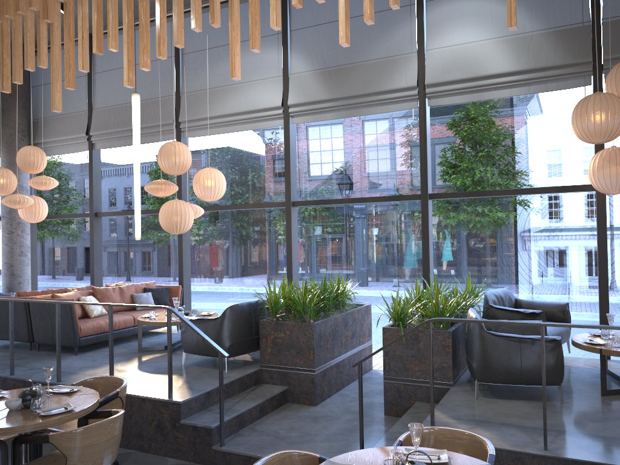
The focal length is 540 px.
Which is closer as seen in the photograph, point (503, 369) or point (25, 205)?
point (503, 369)

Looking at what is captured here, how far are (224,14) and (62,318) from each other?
17.2 ft

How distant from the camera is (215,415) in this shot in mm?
5030

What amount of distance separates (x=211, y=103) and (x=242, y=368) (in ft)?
14.8

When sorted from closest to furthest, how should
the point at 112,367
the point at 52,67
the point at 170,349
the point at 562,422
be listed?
the point at 562,422 → the point at 170,349 → the point at 112,367 → the point at 52,67

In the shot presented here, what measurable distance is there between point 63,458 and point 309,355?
267cm

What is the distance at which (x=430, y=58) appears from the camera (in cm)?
712

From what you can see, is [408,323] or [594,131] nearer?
[594,131]

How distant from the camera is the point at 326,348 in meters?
6.09

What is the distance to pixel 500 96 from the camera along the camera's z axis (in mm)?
6757

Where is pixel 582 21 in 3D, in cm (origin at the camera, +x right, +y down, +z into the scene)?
(321, -249, 634)

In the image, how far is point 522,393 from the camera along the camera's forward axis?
4912 mm

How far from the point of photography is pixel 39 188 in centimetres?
899

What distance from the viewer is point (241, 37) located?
8.48 m

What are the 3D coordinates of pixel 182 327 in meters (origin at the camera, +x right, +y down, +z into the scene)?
(-1.49, 1.11, 6.29)

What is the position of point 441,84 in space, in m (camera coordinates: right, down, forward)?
(1.73, -1.95, 7.06)

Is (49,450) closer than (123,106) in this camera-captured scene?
Yes

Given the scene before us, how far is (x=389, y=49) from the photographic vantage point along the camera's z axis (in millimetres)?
7387

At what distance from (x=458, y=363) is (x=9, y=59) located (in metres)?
6.51

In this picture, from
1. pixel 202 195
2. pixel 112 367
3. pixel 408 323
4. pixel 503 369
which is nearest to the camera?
pixel 503 369

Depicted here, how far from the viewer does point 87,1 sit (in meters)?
6.18

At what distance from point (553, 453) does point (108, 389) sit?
148 inches

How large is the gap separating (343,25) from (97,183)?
6.85 meters
